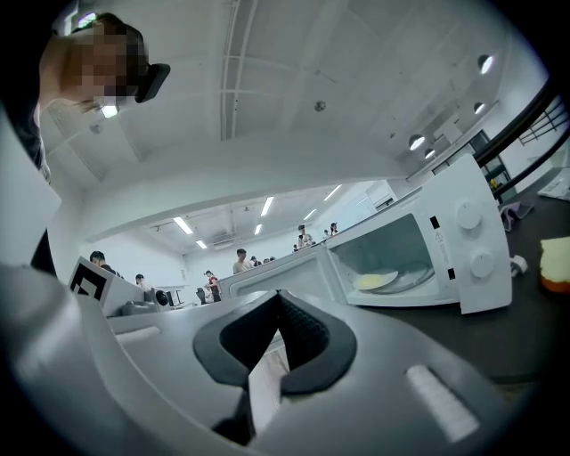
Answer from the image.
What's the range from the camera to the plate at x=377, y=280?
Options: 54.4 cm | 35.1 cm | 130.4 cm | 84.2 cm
35.1 cm
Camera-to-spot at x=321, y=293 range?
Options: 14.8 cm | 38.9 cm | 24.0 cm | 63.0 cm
38.9 cm
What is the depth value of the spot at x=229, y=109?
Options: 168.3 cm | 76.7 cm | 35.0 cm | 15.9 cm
168.3 cm
